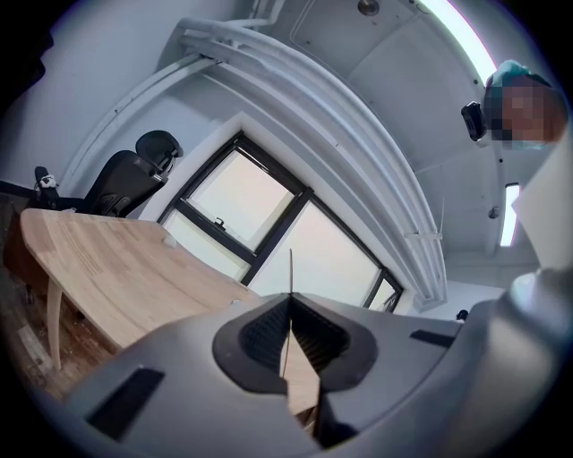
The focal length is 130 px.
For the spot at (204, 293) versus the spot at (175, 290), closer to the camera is the spot at (175, 290).
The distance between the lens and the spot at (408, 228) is 43 inches.
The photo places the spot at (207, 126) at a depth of 30 inches.
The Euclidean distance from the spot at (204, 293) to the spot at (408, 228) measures 67 inches.
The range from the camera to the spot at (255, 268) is 43 inches.
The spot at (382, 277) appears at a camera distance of 65 inches.
